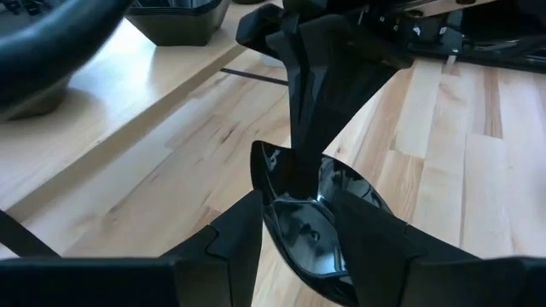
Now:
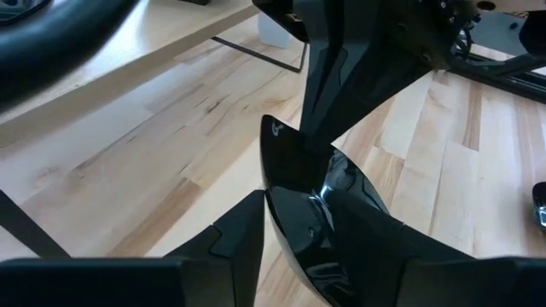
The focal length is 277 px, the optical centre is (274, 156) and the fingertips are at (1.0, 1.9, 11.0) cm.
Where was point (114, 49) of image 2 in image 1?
[128, 101]
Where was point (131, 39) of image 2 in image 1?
[142, 90]
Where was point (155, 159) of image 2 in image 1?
[179, 193]
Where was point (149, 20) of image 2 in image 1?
[157, 69]
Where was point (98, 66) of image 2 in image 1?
[115, 121]
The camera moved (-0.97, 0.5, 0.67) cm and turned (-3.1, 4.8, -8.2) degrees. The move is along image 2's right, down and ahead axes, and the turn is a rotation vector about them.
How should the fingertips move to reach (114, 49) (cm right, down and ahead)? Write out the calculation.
Same point in image 1: (128, 101)
Lens distortion: small, but the point shifts too little to triangulate reliably
Estimated depth ≈ 18.3 cm
Right of the camera ≈ -10.7 cm
Down from the camera ≈ -7.2 cm
Offset = (right, down, depth) − fingertips = (-10.7, -7.2, 18.3) − (1.0, 1.9, 11.0) = (-11.7, -9.1, 7.3) cm
If I closed now, would that point be between the fingertips? no
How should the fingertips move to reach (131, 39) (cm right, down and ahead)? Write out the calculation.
Same point in image 1: (142, 90)
Lens distortion: small
Corrected for the turn = (142, 90) rotated by (3.1, -4.8, 8.2) degrees = (123, 50)
Parallax in y = 50 − 39 = 11 px
Pixels from centre = 50 − 156 = -106 px
Depth = (focal length × move down − pixels from centre × move ahead) ÷ parallax = (277 × 0.5 − (-106) × 0.67) ÷ 11 = (138.5 − (-71.02)) ÷ 11 = 209.52 ÷ 11 = 19.0 cm
Right of the camera = (x − centre x) × depth ÷ focal length = (131 − 274) × 19.0 ÷ 277 = -9.8 cm
Down from the camera = (y − centre y) × depth ÷ focal length = (39 − 156) × 19.0 ÷ 277 = -8.0 cm
Offset = (right, down, depth) − fingertips = (-9.8, -8.0, 19.0) − (1.0, 1.9, 11.0) = (-10.8, -9.9, 8.0) cm
If I closed now, would that point be between the fingertips? no
